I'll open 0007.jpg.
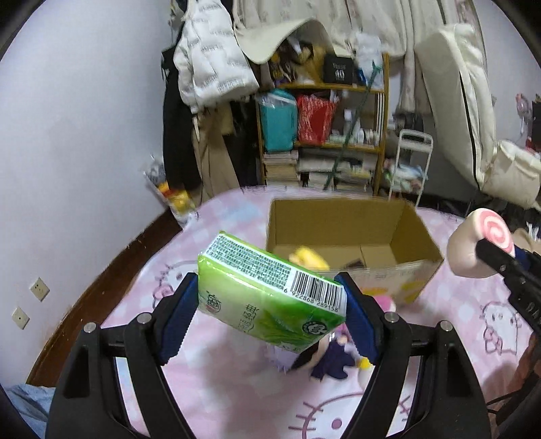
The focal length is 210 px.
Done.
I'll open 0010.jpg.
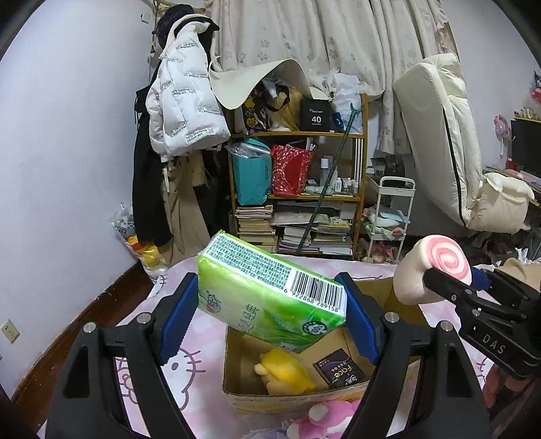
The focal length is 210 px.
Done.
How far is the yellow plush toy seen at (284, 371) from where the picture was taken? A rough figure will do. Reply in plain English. In camera coordinates, the yellow plush toy seen at (284, 371) has a depth of 17 cm.
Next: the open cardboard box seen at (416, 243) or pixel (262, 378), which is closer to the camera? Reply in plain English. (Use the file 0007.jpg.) In the comparison between the open cardboard box seen at (416, 243) and pixel (262, 378), the closer to the camera is pixel (262, 378).
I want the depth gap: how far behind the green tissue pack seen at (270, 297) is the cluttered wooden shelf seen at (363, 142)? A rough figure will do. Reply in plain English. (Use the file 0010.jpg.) Relative to the green tissue pack seen at (270, 297), the cluttered wooden shelf seen at (363, 142) is further back by 80 cm.
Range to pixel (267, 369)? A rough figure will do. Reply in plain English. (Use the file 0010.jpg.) Along the camera's viewing axis, pixel (267, 369) is 18 cm out.
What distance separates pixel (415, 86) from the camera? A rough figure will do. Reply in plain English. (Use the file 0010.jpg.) Seen from the camera, pixel (415, 86) lies at a depth of 61 cm.
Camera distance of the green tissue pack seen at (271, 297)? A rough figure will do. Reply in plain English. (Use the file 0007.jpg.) The distance from the camera to the green tissue pack seen at (271, 297) is 9 cm.
